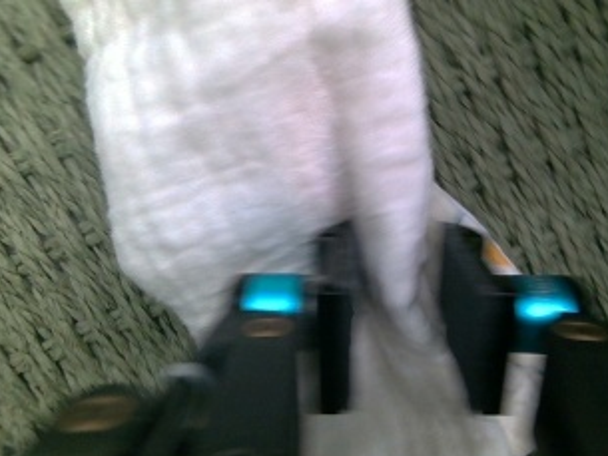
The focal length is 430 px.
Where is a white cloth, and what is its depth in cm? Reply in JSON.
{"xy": [210, 136], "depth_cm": 8.9}
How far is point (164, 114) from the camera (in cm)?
8.7
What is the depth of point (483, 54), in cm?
10.9
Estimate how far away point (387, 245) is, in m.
0.09
